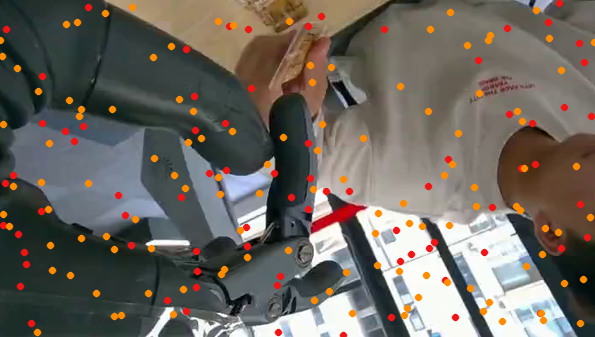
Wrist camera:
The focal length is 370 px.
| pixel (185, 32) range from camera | 0.48m |
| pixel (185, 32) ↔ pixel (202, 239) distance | 0.84m |
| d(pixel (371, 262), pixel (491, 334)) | 1.03m |
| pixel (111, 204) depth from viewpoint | 2.49m |
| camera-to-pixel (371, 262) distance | 3.34m |
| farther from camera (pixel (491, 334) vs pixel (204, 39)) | Pixel (491, 334) |
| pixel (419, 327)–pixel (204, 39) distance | 3.22m |
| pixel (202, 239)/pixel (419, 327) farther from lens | Pixel (419, 327) |
